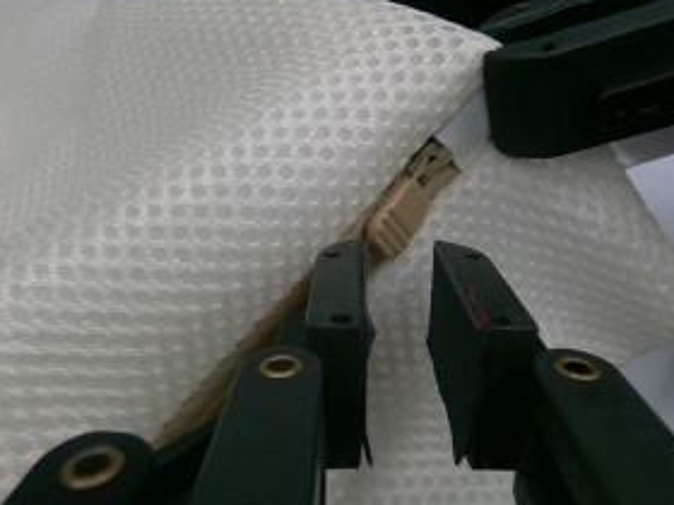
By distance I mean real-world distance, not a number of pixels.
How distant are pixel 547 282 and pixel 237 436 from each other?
10.0 centimetres

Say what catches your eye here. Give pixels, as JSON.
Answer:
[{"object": "cream mesh laundry bag", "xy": [99, 191]}]

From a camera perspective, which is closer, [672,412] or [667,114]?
[667,114]

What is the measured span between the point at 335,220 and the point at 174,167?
0.118 ft

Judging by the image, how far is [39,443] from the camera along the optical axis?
9.4 cm

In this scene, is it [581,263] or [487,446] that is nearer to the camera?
[487,446]

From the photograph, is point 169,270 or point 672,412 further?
point 672,412

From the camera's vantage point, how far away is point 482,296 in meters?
0.08

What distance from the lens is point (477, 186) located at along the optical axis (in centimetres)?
12.0

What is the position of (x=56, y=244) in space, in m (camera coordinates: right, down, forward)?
(-0.057, -0.002, 0.106)

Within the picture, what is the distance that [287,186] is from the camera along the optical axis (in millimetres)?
110

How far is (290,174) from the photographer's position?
0.11 m

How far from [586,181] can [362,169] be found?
56 millimetres

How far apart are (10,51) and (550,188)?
262 mm

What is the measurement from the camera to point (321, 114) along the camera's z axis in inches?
4.46

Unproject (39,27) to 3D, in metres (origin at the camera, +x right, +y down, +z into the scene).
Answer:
(-0.153, -0.116, 0.271)

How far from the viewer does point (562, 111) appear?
0.342ft

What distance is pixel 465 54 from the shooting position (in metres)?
0.11
